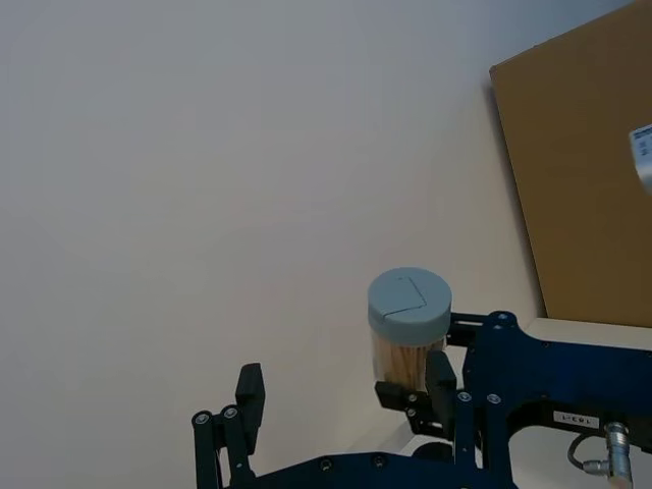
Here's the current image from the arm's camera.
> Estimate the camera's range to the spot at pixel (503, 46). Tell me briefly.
Around 83.1 cm.
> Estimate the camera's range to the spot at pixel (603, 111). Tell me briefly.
Around 64.6 cm.
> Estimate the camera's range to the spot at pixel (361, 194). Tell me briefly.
Around 58.0 cm.
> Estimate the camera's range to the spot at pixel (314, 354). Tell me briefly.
Around 51.9 cm.
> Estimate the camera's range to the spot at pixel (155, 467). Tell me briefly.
Around 39.8 cm.
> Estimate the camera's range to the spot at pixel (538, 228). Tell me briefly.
Around 79.9 cm.
